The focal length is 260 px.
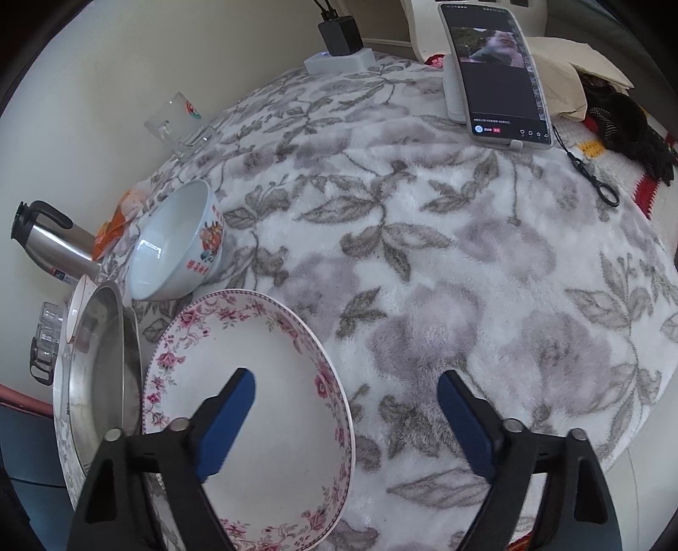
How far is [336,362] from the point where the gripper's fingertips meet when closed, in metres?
0.019

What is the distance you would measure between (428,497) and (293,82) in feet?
1.781

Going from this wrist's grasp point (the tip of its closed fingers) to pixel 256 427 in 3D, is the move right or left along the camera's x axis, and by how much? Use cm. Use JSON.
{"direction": "left", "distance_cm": 5.6}

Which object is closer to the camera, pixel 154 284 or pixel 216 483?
pixel 216 483

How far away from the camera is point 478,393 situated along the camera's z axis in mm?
116

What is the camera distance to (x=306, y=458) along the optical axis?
0.418 feet

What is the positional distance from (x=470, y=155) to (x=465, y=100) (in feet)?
0.167

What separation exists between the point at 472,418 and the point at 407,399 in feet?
0.186

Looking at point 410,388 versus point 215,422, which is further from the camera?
point 410,388

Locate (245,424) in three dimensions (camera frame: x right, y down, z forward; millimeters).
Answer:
(-64, 81, 148)

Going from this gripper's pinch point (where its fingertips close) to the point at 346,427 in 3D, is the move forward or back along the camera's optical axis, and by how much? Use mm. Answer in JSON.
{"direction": "back", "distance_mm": 22}

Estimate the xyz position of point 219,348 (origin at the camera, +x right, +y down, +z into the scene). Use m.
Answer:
(-0.091, 0.036, 0.174)

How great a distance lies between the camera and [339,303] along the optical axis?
0.521ft

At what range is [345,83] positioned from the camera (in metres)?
0.267

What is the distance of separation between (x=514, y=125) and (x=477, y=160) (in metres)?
0.050

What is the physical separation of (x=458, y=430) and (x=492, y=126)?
208 millimetres

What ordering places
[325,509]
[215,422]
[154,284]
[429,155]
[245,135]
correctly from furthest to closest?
[245,135]
[154,284]
[429,155]
[325,509]
[215,422]

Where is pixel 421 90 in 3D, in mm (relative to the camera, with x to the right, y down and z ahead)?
(87, -235, 213)

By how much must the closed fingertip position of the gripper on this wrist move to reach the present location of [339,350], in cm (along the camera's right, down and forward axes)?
(-0.4, -0.7, 2.0)

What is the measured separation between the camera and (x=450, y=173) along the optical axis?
16.3 cm

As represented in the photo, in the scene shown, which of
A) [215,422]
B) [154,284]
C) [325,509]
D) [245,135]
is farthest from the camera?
[245,135]

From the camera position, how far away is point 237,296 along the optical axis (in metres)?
0.156

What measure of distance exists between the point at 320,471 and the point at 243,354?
0.092m

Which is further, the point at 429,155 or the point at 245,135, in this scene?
the point at 245,135

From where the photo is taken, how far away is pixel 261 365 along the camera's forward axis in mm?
159

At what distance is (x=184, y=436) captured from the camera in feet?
0.199

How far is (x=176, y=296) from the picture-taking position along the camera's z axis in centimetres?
17.5
